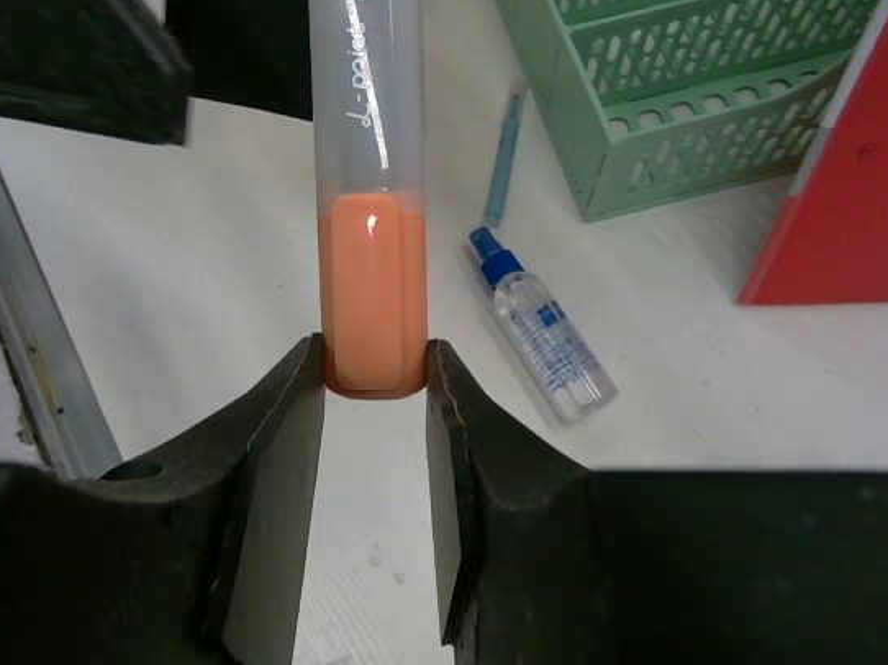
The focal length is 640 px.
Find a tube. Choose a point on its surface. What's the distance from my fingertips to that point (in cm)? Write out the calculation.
Where the fingertips would meet: at (377, 353), depth ≈ 14.9 cm
Tube: at (369, 43), depth ≈ 13.0 cm
Ahead = object depth − fingertip depth = 13.0 − 14.9 = -1.9 cm
Right of the fingertips ≈ -0.1 cm
Down from the fingertips ≈ -6.5 cm
Distance = √(ahead² + right² + down²) = √((-1.9)² + (-0.1)² + (-6.5)²) = 6.8 cm
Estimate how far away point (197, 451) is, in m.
0.082
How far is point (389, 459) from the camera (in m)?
0.369
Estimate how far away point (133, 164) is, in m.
0.472
